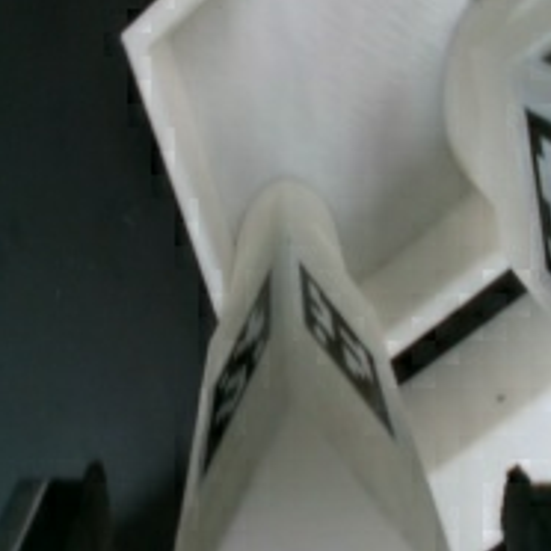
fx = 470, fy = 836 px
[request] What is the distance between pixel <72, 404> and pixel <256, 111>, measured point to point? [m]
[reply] about 0.083m
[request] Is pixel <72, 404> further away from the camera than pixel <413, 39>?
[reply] yes
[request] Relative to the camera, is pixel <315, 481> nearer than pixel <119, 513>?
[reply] yes
